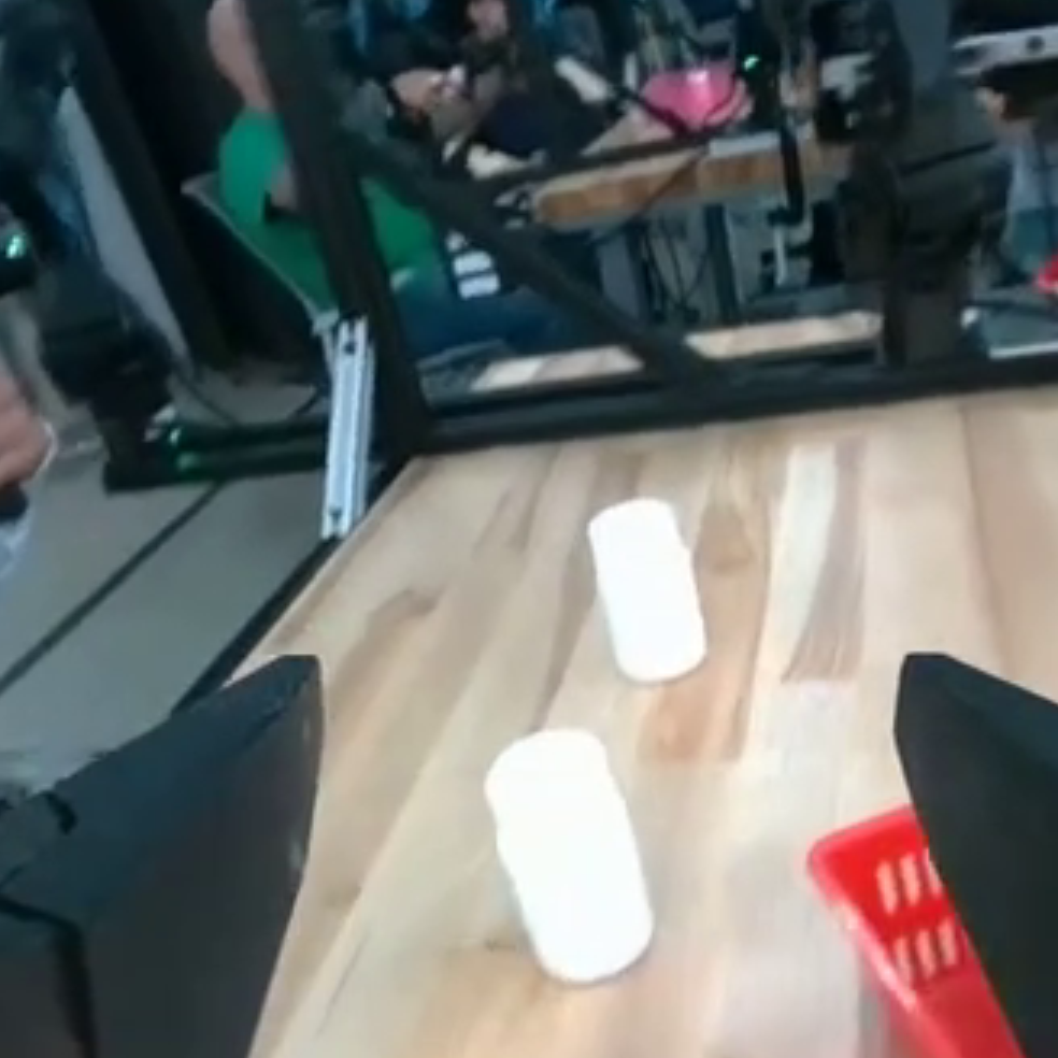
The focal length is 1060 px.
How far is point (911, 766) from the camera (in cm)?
10.6
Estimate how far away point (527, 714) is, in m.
0.460
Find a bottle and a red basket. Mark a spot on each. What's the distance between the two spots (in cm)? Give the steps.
Bottle: pixel (553, 795), depth ≈ 30.3 cm
Red basket: pixel (869, 862), depth ≈ 27.9 cm
Gap in the image plane ≈ 8.5 cm
Depth gap = 30.3 − 27.9 = 2.4 cm
Total distance = √(gap in the image plane² + depth gap²) = √(8.5² + 2.4²) = 8.8 cm
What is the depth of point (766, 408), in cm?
68.0
